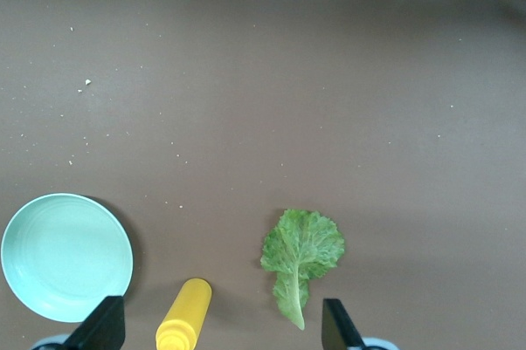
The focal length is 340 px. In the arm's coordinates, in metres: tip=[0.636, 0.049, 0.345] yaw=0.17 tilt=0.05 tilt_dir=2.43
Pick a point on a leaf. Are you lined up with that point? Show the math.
Leaf: at (302, 252)
Going straight down, the gripper lands at: (246, 204)
Error right in the picture: about 0.082 m
Error up in the picture: about -0.069 m
Picture right, in the arm's axes = (cos(yaw), sin(yaw)) = (cos(0.17), sin(0.17)) = (0.986, 0.169)
Picture up, in the arm's axes = (-sin(yaw), cos(yaw)) = (-0.169, 0.986)
Move = error right * picture right + error up * picture up = 0.082 * (0.986, 0.169) + (-0.069) * (-0.169, 0.986) = (0.093, -0.054) m
Target = tip + move = (0.636, 0.049) + (0.093, -0.054) = (0.729, -0.005) m
Length of the move = sqrt(0.093^2 + (-0.054)^2) = 0.108 m
Lined up (within 0.02 m)? 0.108 >= 0.02, so no
